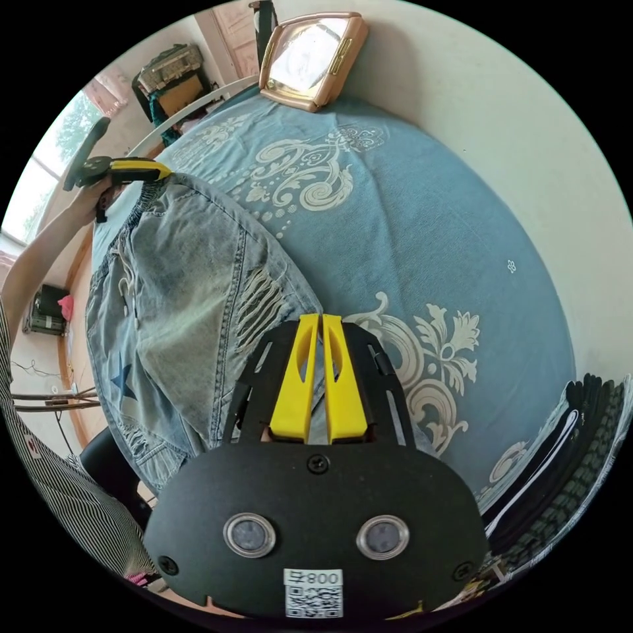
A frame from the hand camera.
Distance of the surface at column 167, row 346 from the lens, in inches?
8.9 inches.
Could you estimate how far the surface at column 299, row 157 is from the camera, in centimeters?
28.7 centimeters.
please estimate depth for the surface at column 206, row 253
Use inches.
10.2 inches.
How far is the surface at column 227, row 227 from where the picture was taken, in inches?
10.4 inches.
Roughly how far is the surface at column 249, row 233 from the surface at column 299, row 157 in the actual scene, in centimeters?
20.6 centimeters.
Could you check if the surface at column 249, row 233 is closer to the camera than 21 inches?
Yep.
